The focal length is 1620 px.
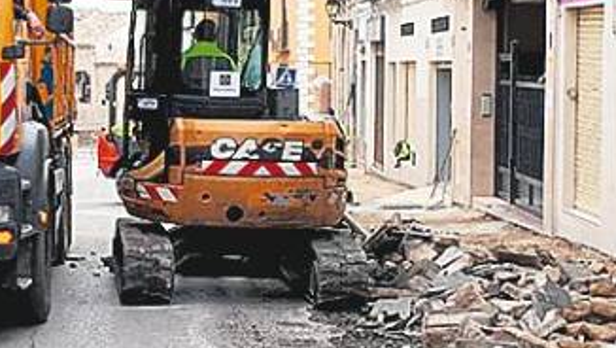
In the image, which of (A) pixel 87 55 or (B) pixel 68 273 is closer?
(B) pixel 68 273

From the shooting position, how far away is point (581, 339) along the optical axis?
1118 cm

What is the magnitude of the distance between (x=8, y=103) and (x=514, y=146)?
1343 centimetres

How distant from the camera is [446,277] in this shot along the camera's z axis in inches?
565

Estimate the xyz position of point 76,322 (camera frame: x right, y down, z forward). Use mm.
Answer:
(-1837, 1181, 12832)

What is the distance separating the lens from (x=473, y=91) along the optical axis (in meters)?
24.9

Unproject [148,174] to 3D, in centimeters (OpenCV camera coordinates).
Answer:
(-140, 1, 1417)

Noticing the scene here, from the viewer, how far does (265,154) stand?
13873 mm

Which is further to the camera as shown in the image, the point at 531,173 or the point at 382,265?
the point at 531,173

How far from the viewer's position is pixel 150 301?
1396 cm

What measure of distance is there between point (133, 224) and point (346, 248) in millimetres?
1905

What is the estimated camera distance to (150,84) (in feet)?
56.7

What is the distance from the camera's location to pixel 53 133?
1506cm

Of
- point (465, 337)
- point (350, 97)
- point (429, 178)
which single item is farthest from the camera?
point (350, 97)

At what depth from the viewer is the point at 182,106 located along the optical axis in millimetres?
17200

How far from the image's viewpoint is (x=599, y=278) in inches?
527

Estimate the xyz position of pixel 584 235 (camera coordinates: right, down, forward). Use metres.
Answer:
(3.10, 0.68, 18.58)

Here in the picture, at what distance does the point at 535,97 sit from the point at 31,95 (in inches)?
425

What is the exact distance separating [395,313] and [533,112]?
9943mm

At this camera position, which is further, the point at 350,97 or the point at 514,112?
the point at 350,97

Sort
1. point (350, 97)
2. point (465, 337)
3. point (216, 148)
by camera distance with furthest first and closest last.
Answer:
point (350, 97)
point (216, 148)
point (465, 337)

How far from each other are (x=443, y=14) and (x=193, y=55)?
1111 centimetres

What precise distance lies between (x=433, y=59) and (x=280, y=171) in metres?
15.2
